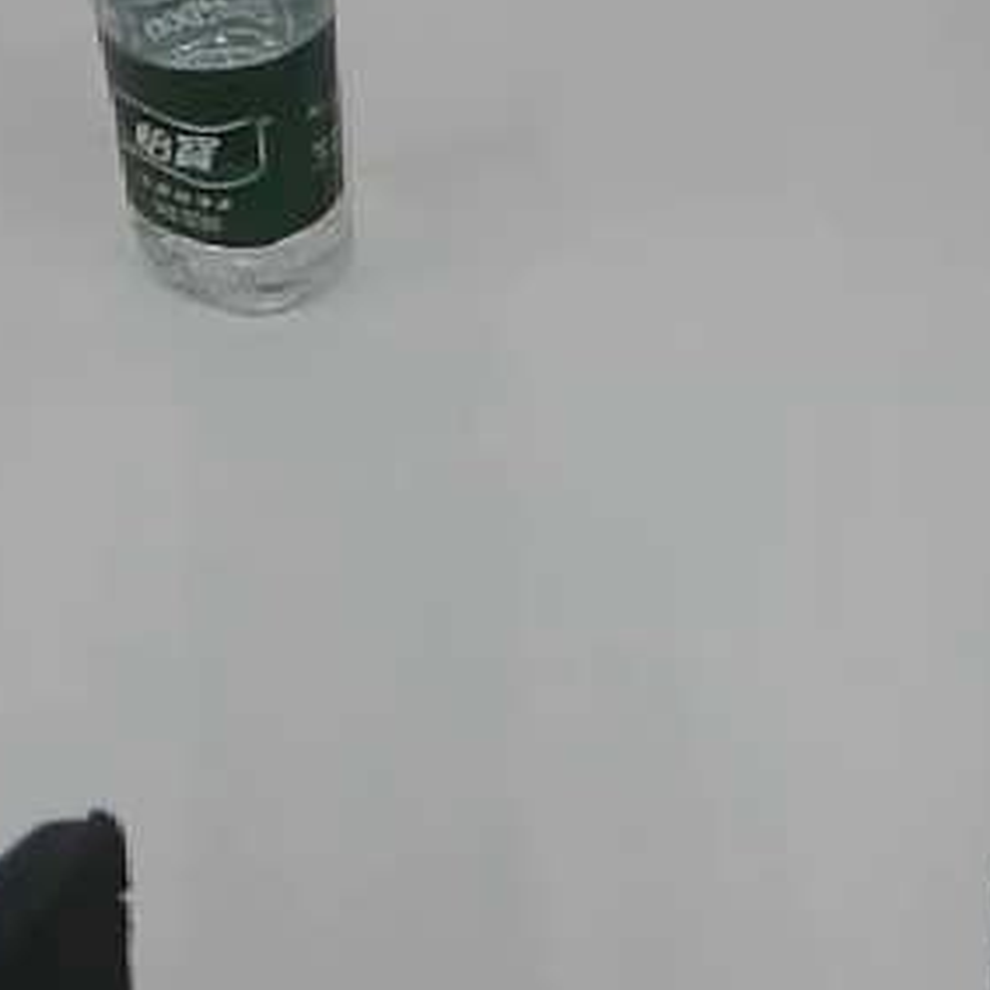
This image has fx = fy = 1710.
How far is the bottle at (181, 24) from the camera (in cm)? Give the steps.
Physical size: about 5.7 cm
Edge pixels: (95, 31), (335, 12)
Apparent size = sqrt((335 - 95)^2 + (31 - 12)^2) = 241 px
Distance = focal length * physical size / apparent size = 1710 * 5.7 / 241 = 40.4 cm
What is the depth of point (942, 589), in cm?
42.6
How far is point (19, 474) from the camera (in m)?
0.427
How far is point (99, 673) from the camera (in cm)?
39.1
